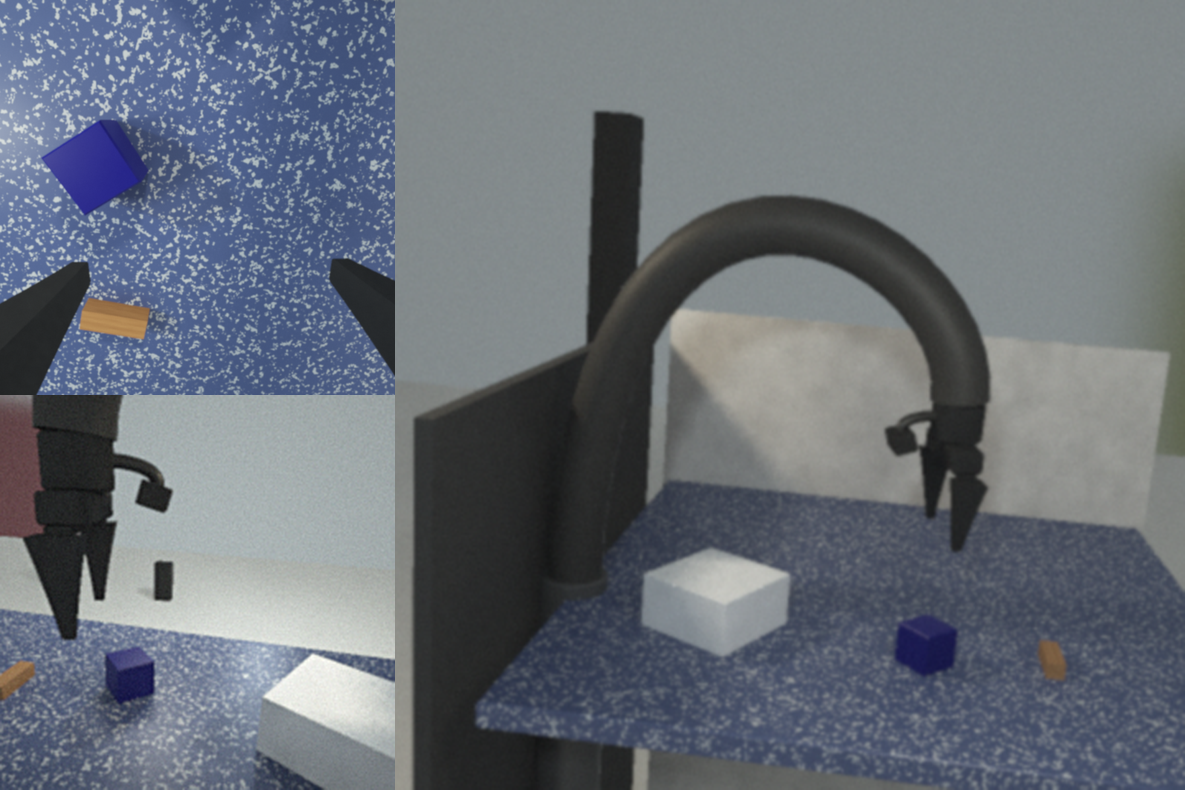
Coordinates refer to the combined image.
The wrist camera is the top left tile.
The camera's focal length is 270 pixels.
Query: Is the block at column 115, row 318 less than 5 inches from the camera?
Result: No
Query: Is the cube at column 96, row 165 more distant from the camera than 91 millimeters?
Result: Yes
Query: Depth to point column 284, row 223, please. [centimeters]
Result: Maybe 26.8 centimeters.
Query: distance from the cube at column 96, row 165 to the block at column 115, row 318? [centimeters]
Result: Roughly 15.7 centimeters in a straight line.
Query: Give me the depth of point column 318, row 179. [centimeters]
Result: Around 25.7 centimeters.
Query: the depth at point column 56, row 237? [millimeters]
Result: It's 259 millimeters away.
